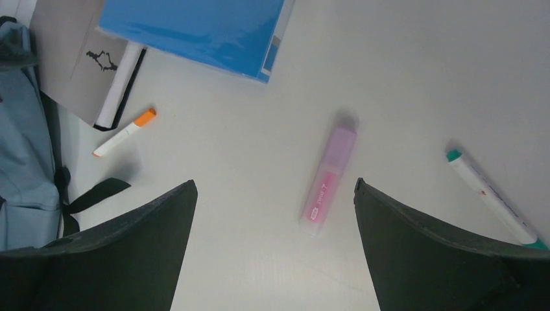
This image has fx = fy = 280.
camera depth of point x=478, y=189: 23.7 cm
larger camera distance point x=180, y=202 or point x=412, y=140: Point x=412, y=140
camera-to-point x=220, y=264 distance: 33.5 cm
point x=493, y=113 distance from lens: 23.9 cm
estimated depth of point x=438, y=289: 7.2 cm
